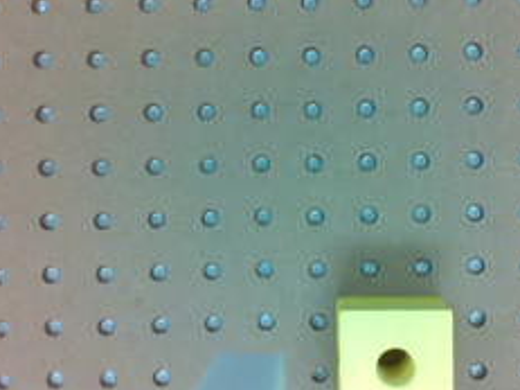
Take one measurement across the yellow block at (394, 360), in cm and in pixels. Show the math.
True size ≈ 4.9 cm
Edges: (338, 360), (451, 360)
Apparent size = 451 - 338 = 113 px
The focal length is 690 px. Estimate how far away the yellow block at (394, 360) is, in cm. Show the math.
Distance = focal length · true size / apparent size = 690 · 4.9 / 113 = 29.9 cm
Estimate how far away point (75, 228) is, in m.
0.33
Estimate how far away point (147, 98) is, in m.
0.33
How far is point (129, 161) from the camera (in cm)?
32.7
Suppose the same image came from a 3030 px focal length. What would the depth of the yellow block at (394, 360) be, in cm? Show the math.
Distance = focal length · true size / apparent size = 3030 · 4.9 / 113 = 131.4 cm
